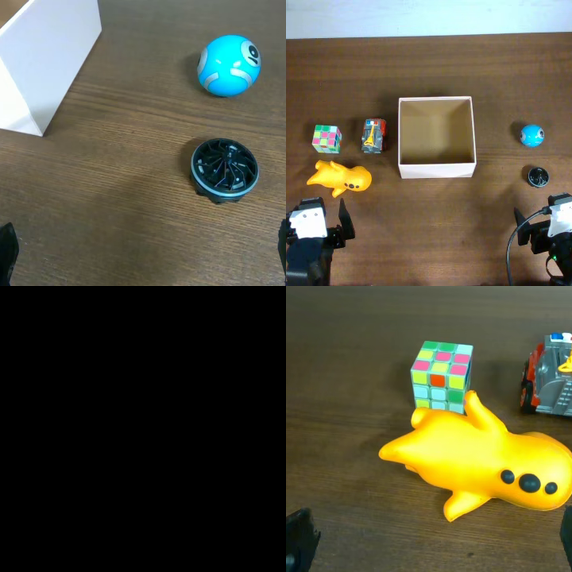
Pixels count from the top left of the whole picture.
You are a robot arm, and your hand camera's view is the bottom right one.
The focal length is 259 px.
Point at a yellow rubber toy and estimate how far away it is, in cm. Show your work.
Pixel: (485, 465)
Edge pixels: (422, 408), (536, 509)
Size in the image = sqrt((536 - 422)^2 + (509 - 408)^2) = 152 px
Real size ≈ 11.9 cm
Depth = focal length * real size / size in the image = 259 * 11.9 / 152 = 20.3 cm
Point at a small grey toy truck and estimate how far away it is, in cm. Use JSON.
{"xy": [560, 376], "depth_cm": 22.4}
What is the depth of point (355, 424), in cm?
28.6
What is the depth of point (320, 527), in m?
0.213
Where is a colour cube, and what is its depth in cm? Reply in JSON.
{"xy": [441, 376], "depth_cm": 25.2}
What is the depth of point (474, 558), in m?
0.195
